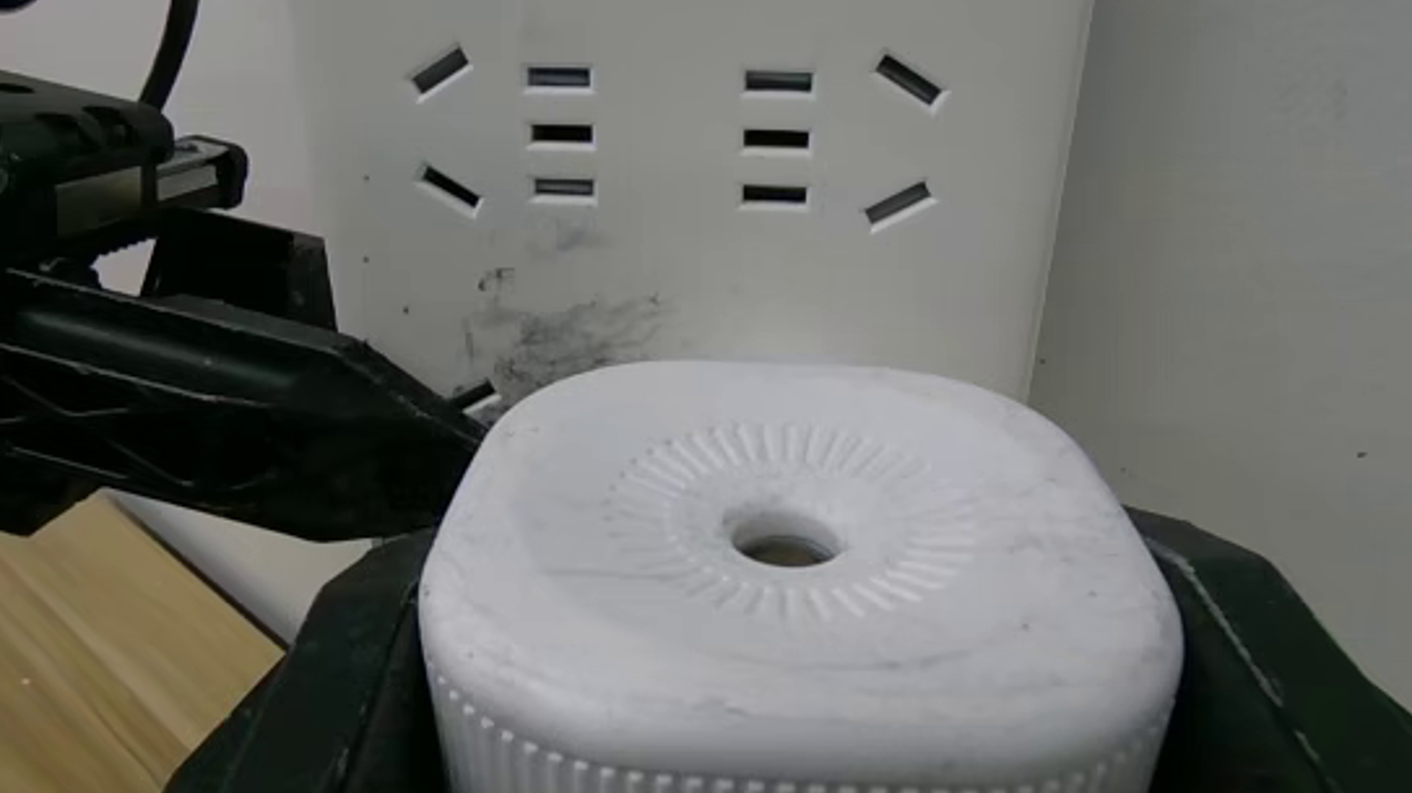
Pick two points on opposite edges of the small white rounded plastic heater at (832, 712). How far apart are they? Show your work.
Physical span ≈ 4.9 cm
Endpoints: (438, 712), (1166, 712)
Apparent span = 1166 − 438 = 728 px
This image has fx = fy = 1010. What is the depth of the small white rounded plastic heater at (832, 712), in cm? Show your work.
Distance = focal length × physical span / apparent span = 1010 × 4.9 / 728 = 6.8 cm
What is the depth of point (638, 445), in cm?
9.1
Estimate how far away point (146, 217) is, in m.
0.145
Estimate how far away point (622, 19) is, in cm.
10.1
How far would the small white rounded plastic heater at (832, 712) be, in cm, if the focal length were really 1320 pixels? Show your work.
Distance = focal length × physical span / apparent span = 1320 × 4.9 / 728 = 8.9 cm
